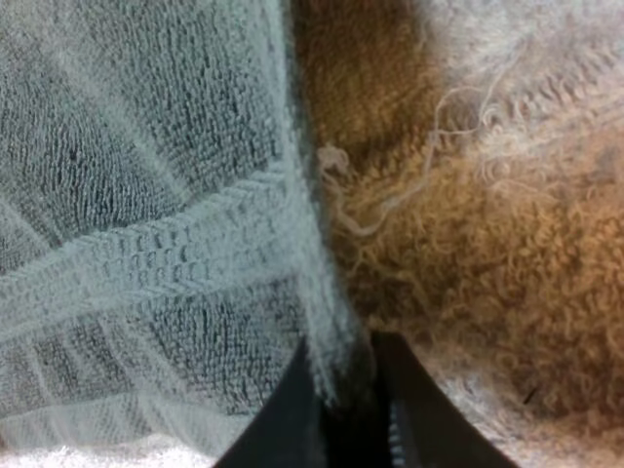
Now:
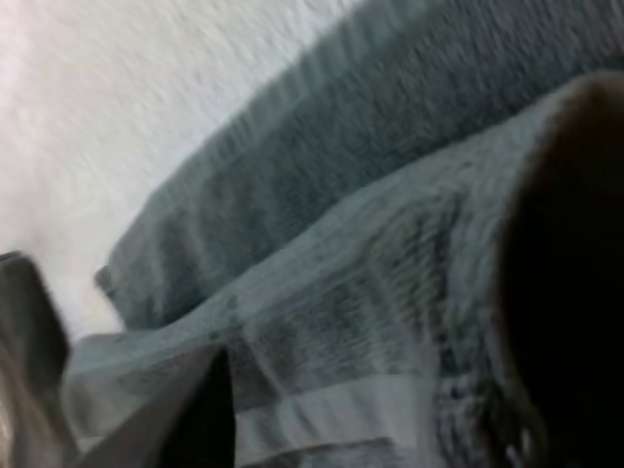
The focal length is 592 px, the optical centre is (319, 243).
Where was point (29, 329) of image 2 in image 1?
out of view
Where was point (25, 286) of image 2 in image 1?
out of view
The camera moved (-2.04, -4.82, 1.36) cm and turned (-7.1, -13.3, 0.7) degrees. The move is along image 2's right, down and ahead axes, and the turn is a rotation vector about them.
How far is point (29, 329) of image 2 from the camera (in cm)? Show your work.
Same point in image 1: out of view, so can't triangulate
Depth ≈ 39.6 cm
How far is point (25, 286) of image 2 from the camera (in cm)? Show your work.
Same point in image 1: out of view, so can't triangulate
Depth ≈ 39.8 cm
